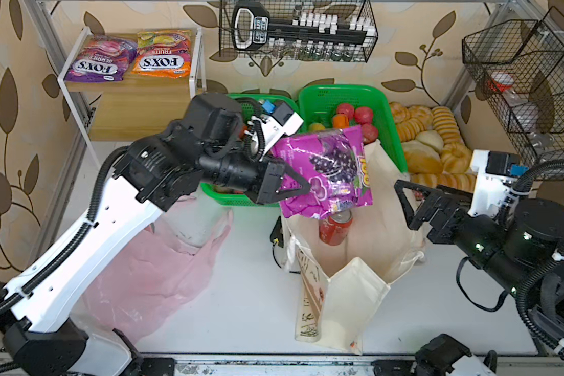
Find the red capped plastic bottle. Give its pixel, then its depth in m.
(502, 81), 0.817 m
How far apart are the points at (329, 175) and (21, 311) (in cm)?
42.3
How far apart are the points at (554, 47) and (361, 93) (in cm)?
47.2
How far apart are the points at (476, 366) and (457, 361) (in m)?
0.027
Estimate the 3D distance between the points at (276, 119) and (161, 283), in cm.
52.1
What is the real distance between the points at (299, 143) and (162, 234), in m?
0.525
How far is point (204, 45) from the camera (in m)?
0.873
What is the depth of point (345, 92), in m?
1.162
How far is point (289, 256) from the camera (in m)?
0.666
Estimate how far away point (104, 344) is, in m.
0.561
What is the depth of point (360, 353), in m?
0.780
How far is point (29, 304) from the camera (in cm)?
46.0
